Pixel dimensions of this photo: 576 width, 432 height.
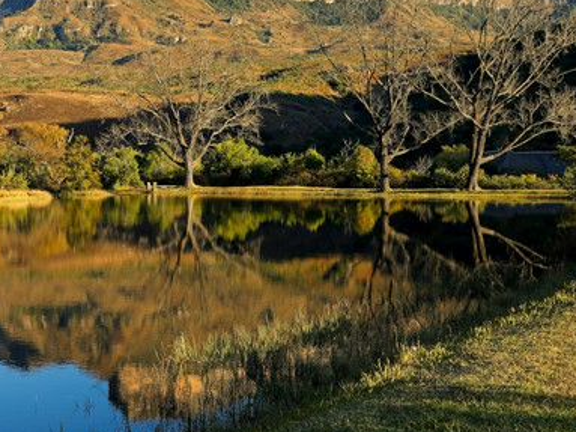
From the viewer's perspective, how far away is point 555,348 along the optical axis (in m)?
8.60

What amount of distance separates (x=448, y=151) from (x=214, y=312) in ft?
142

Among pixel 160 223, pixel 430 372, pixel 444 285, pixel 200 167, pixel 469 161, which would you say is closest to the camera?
pixel 430 372

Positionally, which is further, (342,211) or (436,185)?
(436,185)

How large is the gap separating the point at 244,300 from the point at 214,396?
6.38m

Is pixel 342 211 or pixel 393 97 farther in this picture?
pixel 393 97

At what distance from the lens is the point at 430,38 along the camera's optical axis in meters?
46.7

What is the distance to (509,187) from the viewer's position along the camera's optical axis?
4621 cm

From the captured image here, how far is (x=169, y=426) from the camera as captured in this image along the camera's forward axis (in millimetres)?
7833

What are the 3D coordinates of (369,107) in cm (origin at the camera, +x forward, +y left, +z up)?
(4505, -517, 695)

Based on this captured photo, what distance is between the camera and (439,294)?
14602 mm

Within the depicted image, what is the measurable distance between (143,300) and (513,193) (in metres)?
32.7

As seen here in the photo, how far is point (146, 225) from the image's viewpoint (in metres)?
29.7

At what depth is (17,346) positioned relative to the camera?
11.5 meters

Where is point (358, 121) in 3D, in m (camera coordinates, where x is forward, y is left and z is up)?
(78.27, -7.82, 10.58)

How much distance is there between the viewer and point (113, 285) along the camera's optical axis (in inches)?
651

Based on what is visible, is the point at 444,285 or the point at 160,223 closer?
the point at 444,285

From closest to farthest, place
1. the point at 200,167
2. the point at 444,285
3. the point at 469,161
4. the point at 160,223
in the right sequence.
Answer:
the point at 444,285
the point at 160,223
the point at 469,161
the point at 200,167

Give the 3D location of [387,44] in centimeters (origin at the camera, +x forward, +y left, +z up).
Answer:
(4503, -633, 1101)

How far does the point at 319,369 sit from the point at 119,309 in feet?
19.8

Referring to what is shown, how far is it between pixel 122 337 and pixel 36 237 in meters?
15.3

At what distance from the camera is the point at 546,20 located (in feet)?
158

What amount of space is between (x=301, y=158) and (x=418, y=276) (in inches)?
1483
